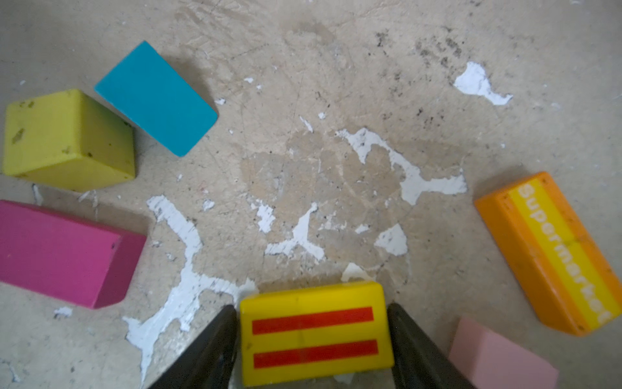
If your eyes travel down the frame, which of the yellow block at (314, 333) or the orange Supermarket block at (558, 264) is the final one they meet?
the yellow block
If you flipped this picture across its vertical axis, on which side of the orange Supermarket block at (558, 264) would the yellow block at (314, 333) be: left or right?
right
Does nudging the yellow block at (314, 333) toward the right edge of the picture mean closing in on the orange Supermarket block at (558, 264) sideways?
yes
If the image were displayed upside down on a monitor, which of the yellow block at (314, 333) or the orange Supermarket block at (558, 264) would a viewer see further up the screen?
the yellow block
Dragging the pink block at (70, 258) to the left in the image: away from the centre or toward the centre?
away from the centre
